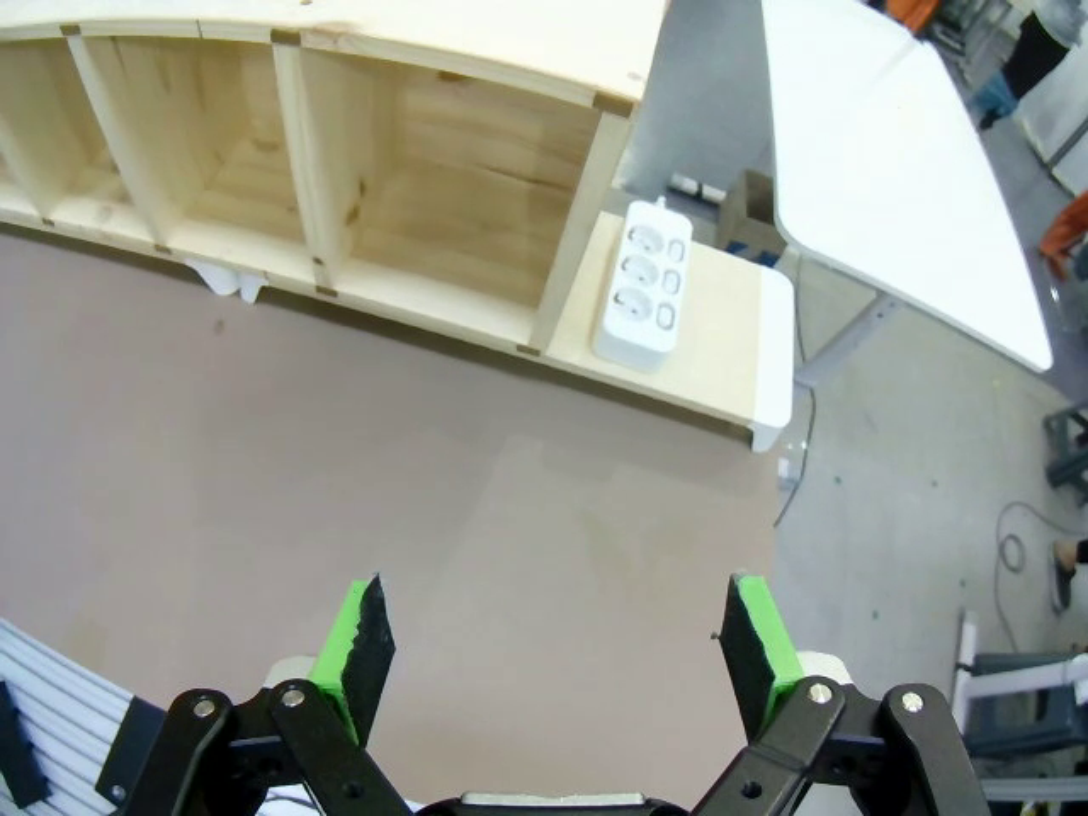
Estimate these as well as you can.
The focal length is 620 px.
open gripper how much for the white power strip?
[A] 3.5 centimeters
[B] 7.0 centimeters
[B] 7.0 centimeters
Camera distance of the white power strip?
[A] 55.4 centimeters
[B] 108.0 centimeters
[C] 410.2 centimeters
[D] 210.4 centimeters
[A] 55.4 centimeters
